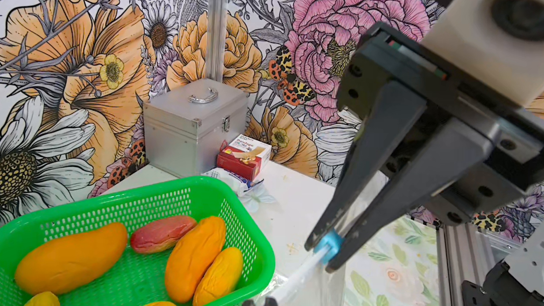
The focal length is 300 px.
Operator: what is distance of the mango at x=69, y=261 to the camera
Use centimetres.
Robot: It's about 44.6 centimetres away.
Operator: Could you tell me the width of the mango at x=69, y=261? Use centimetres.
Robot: 7.6 centimetres, roughly.
